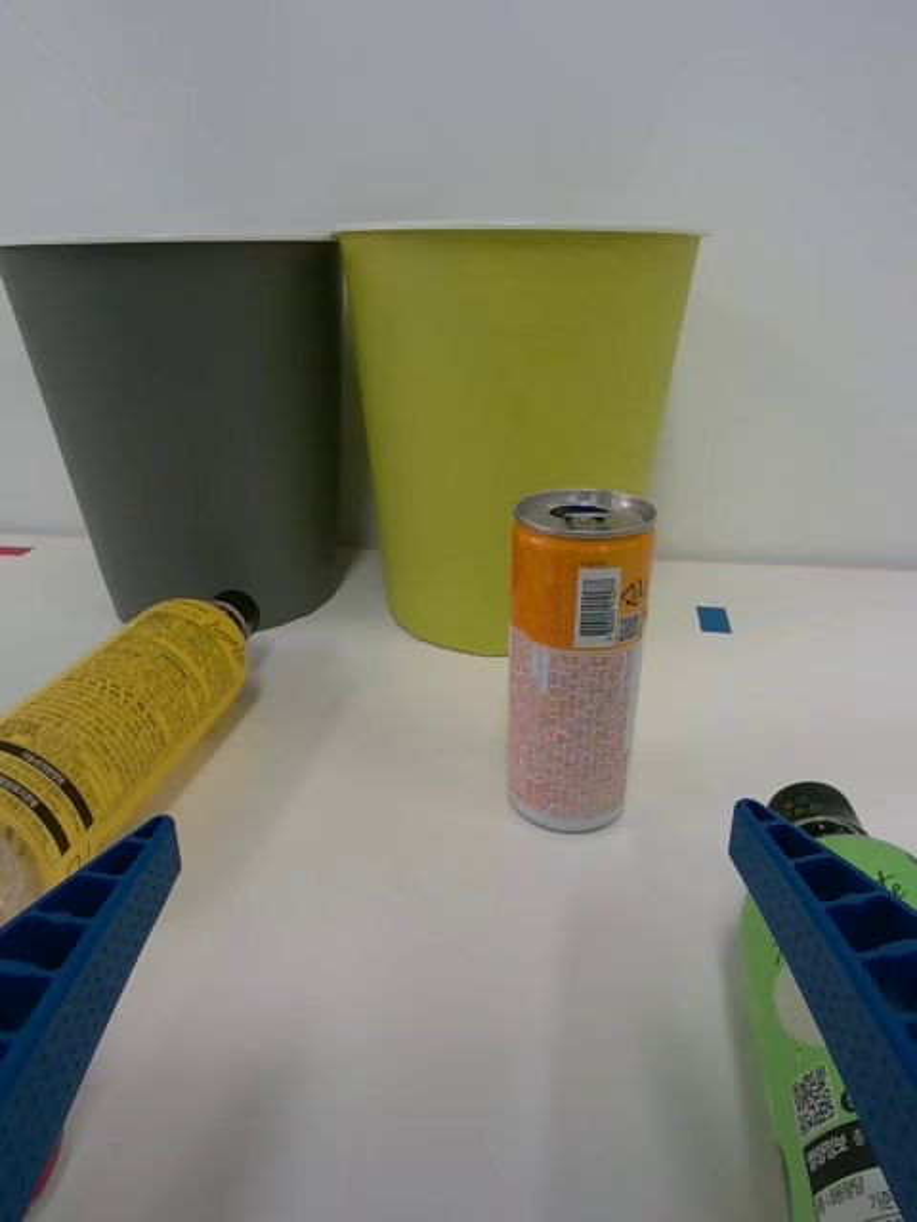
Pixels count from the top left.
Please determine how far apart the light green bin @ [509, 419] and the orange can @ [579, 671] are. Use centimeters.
About 15.9 cm, straight-line.

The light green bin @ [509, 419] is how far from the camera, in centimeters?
It's about 37.7 cm away.

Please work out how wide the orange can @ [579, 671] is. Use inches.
Around 1.9 in across.

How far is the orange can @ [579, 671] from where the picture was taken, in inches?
10.8 in or so.

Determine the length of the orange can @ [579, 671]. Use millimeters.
Around 139 mm, longest side.

